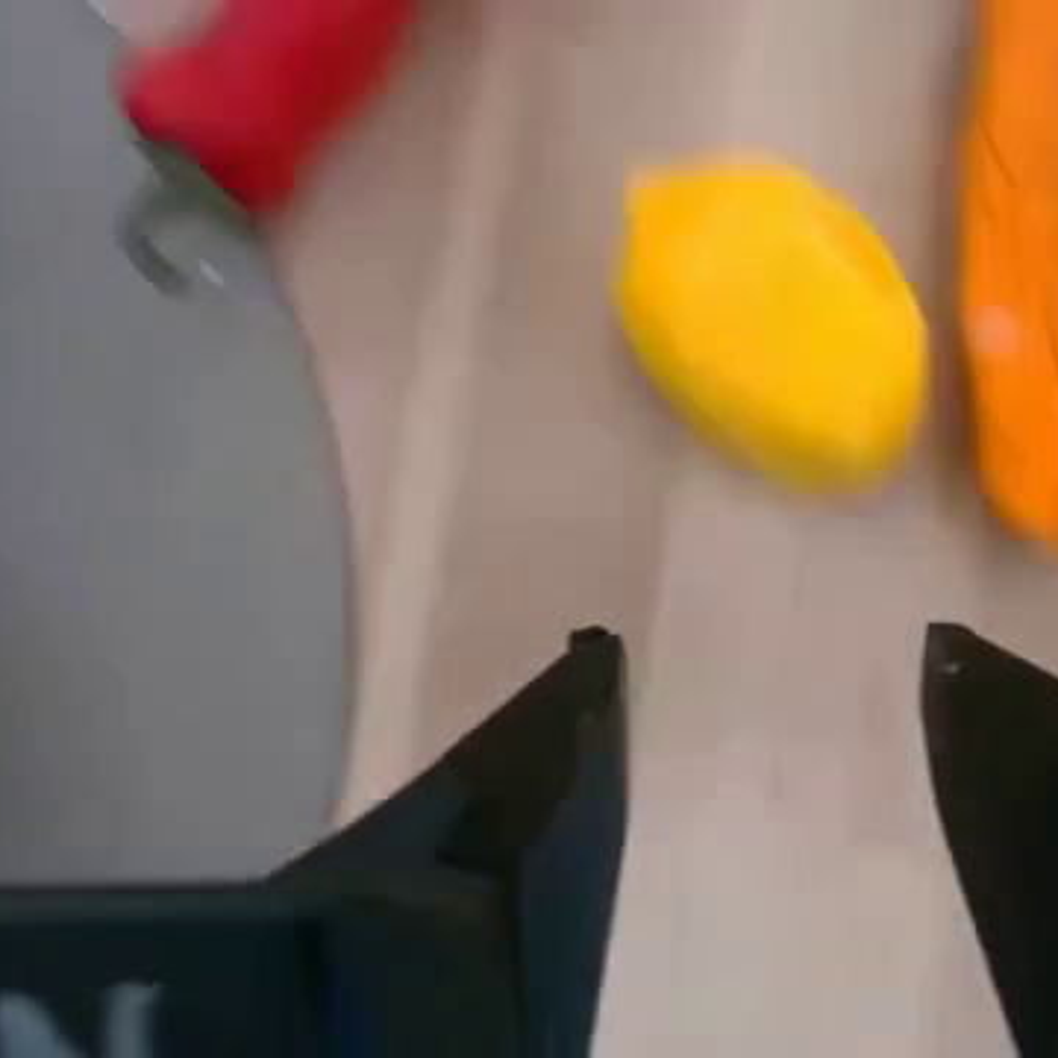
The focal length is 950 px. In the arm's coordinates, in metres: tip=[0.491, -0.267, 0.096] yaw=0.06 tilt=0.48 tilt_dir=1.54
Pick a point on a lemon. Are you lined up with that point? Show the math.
Lemon: at (774, 318)
Where the gripper would land: (700, 667)
Offset right in the image ≈ 0.010 m
Offset up in the image ≈ 0.061 m
Image right, in the arm's axes = (cos(yaw), sin(yaw)) = (cos(0.06), sin(0.06)) = (0.998, 0.060)
Image up, in the arm's axes = (-sin(yaw), cos(yaw)) = (-0.060, 0.998)
Move = offset right × image right + offset up × image up = 0.010 × (0.998, 0.060) + 0.061 × (-0.060, 0.998) = (0.006, 0.061) m
Target = tip + move = (0.491, -0.267) + (0.006, 0.061) = (0.497, -0.206) m
Length of the move = √(0.006² + 0.061²) = 0.061 m
Lined up (within 0.02 m)? 0.061 ≥ 0.02, so no
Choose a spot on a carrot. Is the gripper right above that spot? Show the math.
Carrot: at (1044, 268)
Where the gripper would land: (700, 667)
Offset right in the image ≈ 0.064 m
Offset up in the image ≈ 0.076 m
Image right, in the arm's axes = (cos(yaw), sin(yaw)) = (cos(0.06), sin(0.06)) = (0.998, 0.060)
Image up, in the arm's axes = (-sin(yaw), cos(yaw)) = (-0.060, 0.998)
Move = offset right × image right + offset up × image up = 0.064 × (0.998, 0.060) + 0.076 × (-0.060, 0.998) = (0.059, 0.080) m
Target = tip + move = (0.491, -0.267) + (0.059, 0.080) = (0.550, -0.187) m
Length of the move = √(0.059² + 0.080²) = 0.099 m
Lined up (within 0.02 m)? 0.099 ≥ 0.02, so no
